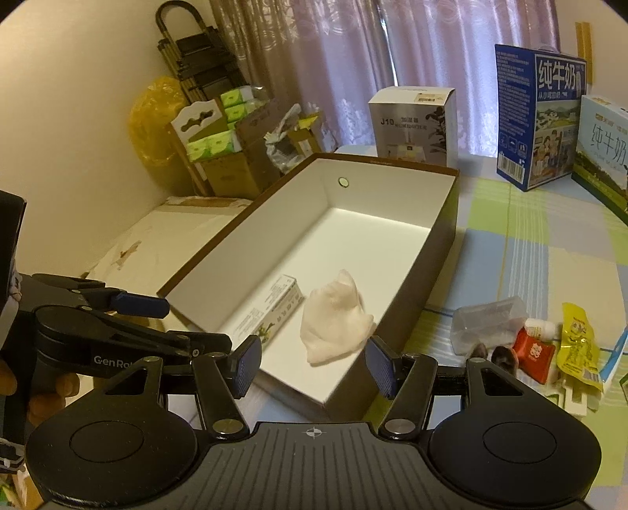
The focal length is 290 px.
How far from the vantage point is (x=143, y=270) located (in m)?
1.08

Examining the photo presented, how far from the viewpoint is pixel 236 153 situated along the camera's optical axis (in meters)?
1.07

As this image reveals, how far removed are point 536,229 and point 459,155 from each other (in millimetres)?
284

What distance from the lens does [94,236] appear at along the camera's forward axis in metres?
1.23

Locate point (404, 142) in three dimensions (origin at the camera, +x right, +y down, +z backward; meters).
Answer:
(0.154, -0.220, -0.448)

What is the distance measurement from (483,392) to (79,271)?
5.675 ft

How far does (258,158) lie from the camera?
116.5cm

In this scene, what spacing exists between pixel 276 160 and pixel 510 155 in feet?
2.94

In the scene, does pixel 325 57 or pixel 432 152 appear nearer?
pixel 432 152

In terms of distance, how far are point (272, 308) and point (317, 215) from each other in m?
0.23

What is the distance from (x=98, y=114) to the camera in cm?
102.0

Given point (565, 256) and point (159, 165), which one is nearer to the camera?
point (565, 256)

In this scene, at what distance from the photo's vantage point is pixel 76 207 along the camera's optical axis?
1.10 metres

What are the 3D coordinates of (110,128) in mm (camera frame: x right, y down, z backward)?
(-1052, -740, -1107)

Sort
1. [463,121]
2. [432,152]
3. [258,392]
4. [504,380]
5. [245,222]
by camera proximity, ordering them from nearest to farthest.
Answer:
[504,380]
[258,392]
[245,222]
[432,152]
[463,121]

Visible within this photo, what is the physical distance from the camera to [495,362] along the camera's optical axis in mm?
243

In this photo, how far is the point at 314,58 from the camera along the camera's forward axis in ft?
4.25
